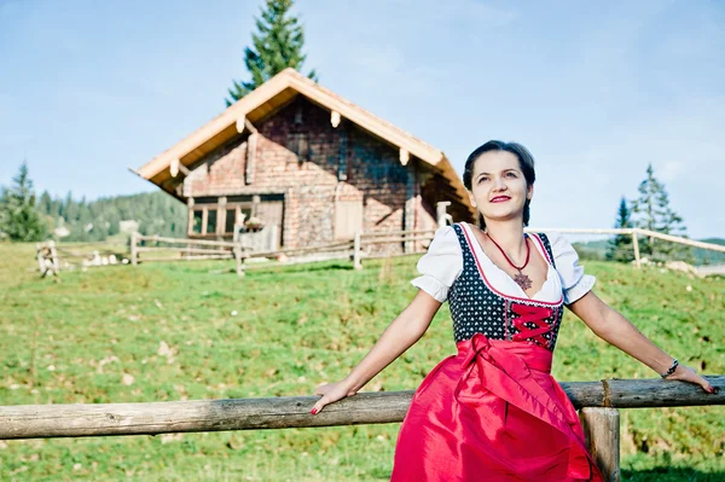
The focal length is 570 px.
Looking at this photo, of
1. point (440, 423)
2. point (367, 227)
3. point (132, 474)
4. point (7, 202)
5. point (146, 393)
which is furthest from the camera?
point (7, 202)

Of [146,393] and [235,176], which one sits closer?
[146,393]

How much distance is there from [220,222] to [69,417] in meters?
17.0

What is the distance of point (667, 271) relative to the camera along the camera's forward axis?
13766 mm

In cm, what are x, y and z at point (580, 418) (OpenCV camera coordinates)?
(97, 79, 256)

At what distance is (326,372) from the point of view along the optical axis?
769 cm

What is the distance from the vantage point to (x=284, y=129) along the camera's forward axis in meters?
18.8

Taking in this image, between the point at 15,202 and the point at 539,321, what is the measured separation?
55.1m

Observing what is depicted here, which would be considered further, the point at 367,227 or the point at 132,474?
the point at 367,227

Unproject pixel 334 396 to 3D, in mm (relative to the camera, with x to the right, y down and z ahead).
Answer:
(-115, 633, 2330)

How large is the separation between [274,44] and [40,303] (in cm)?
2557

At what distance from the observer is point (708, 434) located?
636 cm

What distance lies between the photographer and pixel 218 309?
1045cm

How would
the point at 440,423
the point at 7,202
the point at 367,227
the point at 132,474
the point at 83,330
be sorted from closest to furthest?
the point at 440,423 < the point at 132,474 < the point at 83,330 < the point at 367,227 < the point at 7,202

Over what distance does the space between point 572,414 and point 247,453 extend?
4.66 metres

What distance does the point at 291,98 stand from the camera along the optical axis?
61.5ft

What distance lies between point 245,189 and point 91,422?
16.8 metres

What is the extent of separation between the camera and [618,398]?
2.57 m

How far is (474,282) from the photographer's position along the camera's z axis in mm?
2102

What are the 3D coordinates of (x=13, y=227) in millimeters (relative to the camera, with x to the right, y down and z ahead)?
(-26499, -1010, 43625)

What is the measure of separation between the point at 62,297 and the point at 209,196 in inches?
311

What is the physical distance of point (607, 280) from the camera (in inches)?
459

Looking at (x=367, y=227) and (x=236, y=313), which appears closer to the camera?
(x=236, y=313)
